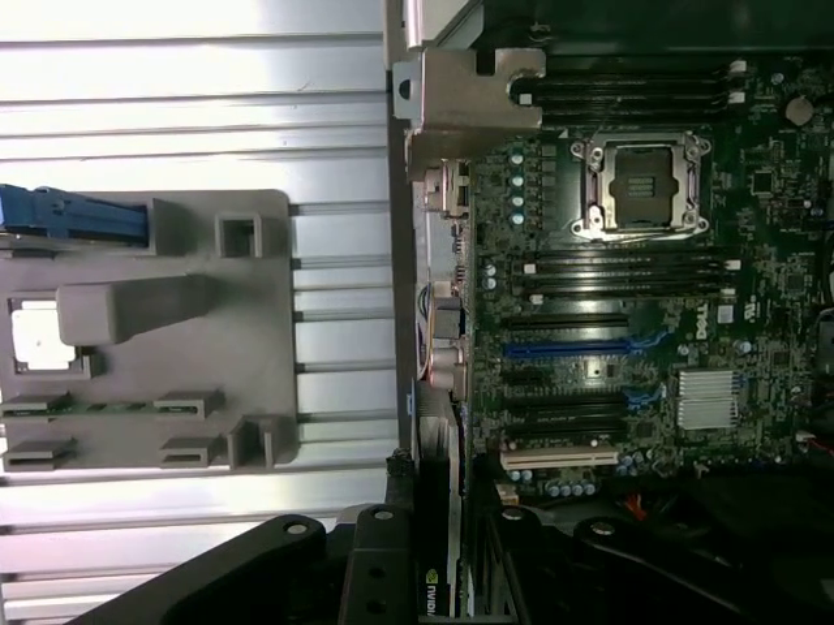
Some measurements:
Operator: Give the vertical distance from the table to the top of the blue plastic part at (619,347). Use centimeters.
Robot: roughly 3 cm
